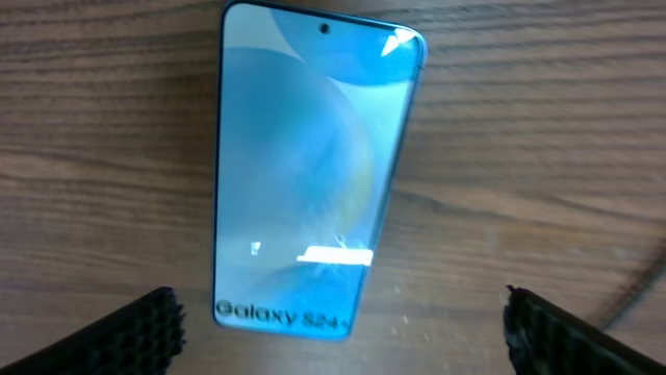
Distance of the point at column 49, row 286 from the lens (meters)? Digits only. 0.179
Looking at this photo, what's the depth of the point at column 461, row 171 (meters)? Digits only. 0.153
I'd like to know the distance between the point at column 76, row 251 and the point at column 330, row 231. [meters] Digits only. 0.130
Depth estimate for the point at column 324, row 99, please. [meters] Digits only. 0.130
